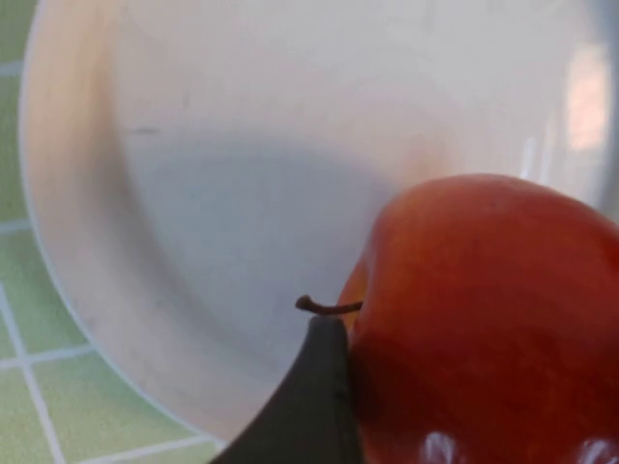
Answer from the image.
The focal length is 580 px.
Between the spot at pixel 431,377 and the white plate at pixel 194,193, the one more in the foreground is the spot at pixel 431,377.
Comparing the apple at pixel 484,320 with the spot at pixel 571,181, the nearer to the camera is the apple at pixel 484,320.
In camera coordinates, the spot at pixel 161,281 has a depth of 163mm.
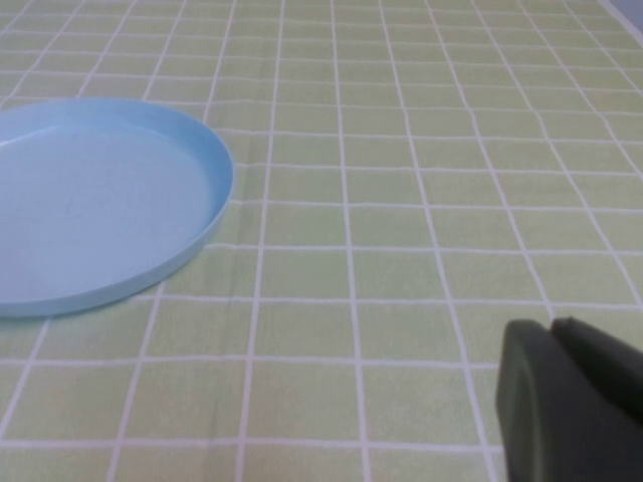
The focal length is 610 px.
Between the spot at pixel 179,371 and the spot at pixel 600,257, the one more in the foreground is the spot at pixel 179,371.
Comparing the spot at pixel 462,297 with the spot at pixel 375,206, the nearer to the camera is the spot at pixel 462,297.
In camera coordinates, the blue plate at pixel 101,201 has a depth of 360mm.
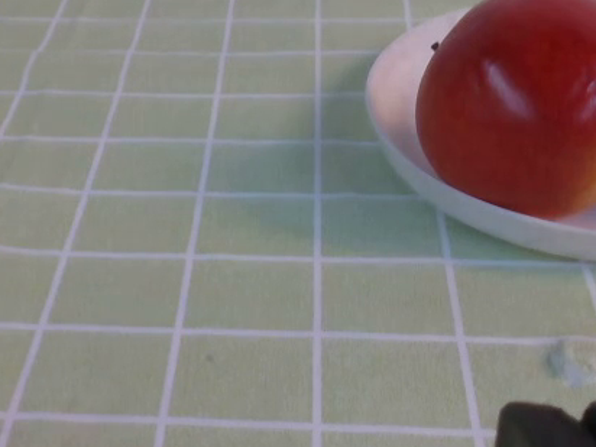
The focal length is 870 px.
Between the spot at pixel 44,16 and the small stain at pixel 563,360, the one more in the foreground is the small stain at pixel 563,360.
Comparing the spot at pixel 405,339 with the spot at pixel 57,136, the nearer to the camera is the spot at pixel 405,339.
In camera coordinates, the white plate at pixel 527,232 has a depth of 317mm.
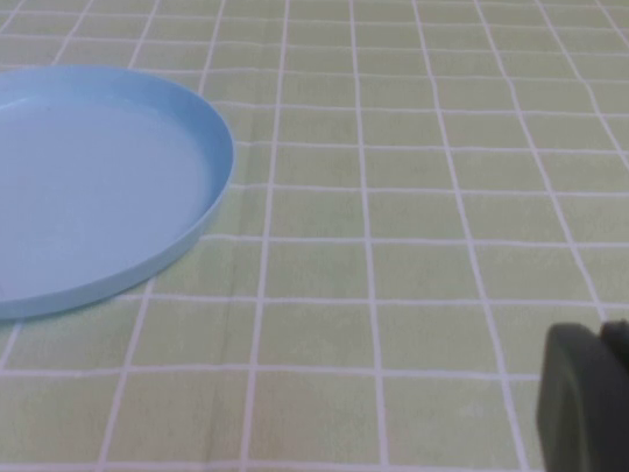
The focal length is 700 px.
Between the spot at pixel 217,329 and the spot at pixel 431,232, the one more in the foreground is the spot at pixel 217,329.
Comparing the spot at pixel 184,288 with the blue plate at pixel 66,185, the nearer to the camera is the spot at pixel 184,288.
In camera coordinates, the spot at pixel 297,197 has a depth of 364mm.
